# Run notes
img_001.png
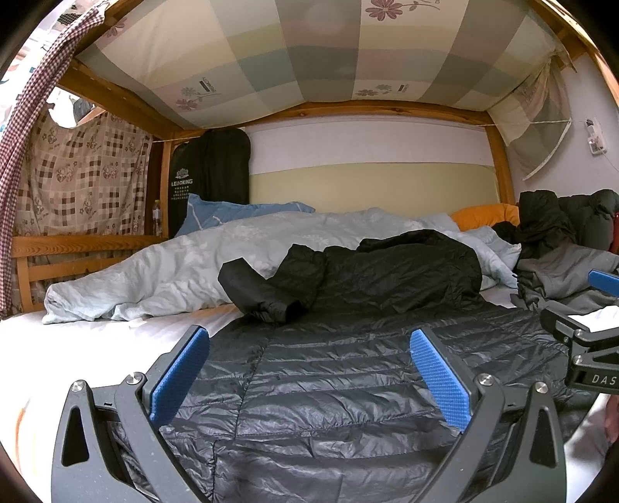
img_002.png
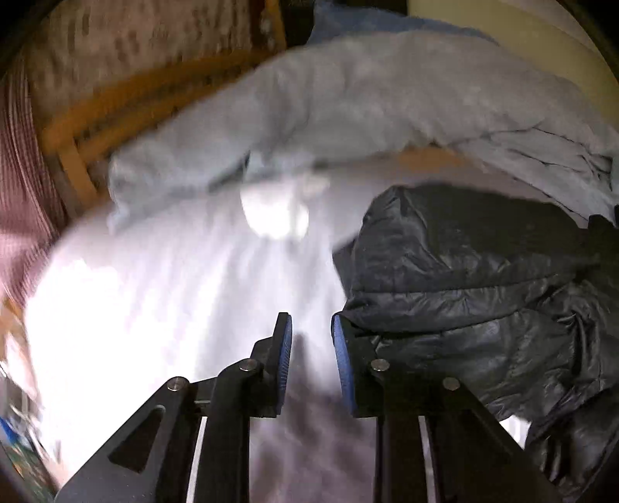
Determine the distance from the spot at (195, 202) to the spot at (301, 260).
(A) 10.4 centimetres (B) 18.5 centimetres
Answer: B
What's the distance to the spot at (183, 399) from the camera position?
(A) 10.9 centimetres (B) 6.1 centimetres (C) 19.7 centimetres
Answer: B
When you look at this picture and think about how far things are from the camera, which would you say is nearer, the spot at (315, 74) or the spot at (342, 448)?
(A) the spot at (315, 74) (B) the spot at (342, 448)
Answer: B
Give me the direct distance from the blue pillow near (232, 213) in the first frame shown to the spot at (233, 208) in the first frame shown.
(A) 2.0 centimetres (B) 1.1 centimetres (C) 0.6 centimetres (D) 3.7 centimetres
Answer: D
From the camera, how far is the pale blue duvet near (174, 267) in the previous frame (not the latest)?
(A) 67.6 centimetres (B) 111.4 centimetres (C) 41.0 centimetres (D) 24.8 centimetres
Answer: A
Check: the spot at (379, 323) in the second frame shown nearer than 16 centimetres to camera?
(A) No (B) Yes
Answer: B
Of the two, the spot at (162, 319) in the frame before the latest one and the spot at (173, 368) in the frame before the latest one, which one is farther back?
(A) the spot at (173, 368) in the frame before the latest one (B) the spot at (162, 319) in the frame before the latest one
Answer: B
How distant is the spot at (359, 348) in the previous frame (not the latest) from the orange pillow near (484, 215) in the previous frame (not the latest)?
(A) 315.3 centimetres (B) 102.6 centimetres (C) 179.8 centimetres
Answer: B
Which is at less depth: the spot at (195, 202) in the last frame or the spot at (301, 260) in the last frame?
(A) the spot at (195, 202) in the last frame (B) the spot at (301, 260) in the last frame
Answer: B
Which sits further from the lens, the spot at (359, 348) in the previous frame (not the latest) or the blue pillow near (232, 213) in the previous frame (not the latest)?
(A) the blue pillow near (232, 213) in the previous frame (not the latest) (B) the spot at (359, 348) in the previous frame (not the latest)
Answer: A
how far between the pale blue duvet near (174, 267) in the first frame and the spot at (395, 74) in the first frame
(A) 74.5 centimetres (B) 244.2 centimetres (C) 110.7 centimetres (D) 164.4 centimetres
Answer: C
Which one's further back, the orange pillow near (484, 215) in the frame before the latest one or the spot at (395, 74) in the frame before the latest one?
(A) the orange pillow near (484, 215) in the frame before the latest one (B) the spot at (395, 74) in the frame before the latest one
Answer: A
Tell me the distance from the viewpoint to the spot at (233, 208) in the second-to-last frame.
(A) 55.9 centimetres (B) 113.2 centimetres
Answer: B
